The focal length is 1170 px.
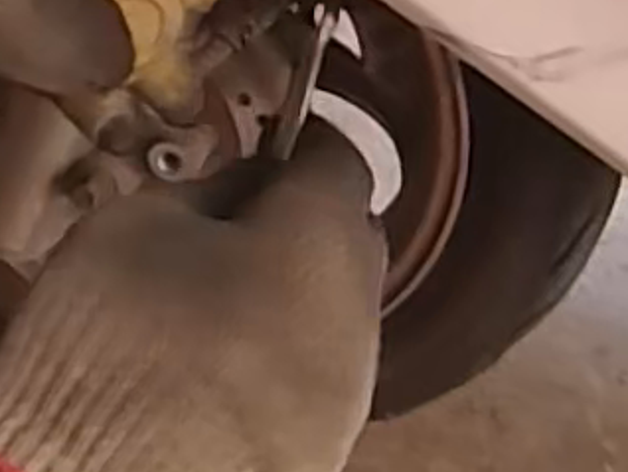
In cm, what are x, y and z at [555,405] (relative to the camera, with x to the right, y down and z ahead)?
(13.4, 9.4, 65.6)

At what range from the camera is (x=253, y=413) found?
0.909 feet

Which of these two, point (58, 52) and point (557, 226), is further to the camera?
point (557, 226)

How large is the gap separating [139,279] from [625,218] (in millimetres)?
543

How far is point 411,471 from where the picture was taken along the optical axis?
2.054 ft

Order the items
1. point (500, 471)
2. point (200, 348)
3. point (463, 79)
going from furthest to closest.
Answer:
point (500, 471), point (463, 79), point (200, 348)

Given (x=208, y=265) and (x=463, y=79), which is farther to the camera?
(x=463, y=79)

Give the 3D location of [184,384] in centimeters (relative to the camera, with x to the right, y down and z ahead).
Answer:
(-3.0, 3.4, 26.7)

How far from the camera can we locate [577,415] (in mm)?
652

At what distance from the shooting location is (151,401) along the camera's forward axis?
0.265m

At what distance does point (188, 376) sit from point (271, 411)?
25 millimetres

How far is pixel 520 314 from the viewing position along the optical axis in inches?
19.93

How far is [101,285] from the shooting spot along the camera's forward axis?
10.72 inches

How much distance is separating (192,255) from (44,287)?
0.036m

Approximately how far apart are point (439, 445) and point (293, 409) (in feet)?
1.196

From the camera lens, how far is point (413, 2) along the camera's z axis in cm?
27.9

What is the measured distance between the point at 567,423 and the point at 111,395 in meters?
0.432

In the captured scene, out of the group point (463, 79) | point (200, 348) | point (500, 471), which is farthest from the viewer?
point (500, 471)

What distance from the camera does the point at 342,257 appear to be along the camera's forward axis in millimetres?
285

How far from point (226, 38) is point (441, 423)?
0.348 m

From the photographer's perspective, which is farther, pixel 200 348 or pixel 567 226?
pixel 567 226

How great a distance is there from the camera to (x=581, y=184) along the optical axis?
46.5 centimetres

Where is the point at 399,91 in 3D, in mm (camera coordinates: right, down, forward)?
(37, -63, 506)
